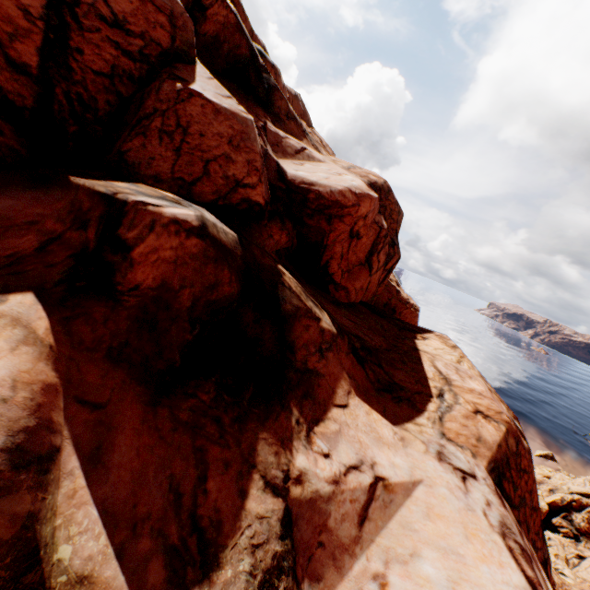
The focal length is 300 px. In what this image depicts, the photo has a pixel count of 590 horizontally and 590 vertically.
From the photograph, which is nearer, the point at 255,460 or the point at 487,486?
the point at 255,460

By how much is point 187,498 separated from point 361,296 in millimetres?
13705

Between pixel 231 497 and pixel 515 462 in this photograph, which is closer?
pixel 231 497

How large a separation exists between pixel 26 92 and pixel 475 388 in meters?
18.7

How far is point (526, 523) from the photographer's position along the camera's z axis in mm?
9742

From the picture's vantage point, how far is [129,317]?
6629 millimetres

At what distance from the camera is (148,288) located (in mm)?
6930

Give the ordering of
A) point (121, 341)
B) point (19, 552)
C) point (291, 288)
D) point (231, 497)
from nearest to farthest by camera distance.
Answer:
1. point (19, 552)
2. point (231, 497)
3. point (121, 341)
4. point (291, 288)

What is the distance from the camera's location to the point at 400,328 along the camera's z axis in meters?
16.0

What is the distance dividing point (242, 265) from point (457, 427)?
30.2ft

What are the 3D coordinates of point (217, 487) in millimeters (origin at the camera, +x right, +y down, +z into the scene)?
(-1518, 3746, 5750)

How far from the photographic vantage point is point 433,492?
7.94 m

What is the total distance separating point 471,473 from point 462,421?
1886mm

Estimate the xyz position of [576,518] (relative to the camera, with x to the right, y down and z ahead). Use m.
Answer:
(26.09, 20.71, 27.33)

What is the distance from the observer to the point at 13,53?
841cm

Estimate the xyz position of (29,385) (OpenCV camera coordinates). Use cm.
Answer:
(-377, 129, 420)

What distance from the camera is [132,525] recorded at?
14.9 ft

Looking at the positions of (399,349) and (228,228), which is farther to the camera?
(399,349)

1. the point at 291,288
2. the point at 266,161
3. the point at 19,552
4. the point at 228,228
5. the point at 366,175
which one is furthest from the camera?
the point at 366,175

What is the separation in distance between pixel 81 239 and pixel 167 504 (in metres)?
5.51

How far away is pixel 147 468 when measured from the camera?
207 inches

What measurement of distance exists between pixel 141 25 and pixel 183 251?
9.60 m

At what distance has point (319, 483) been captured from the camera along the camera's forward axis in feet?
22.5
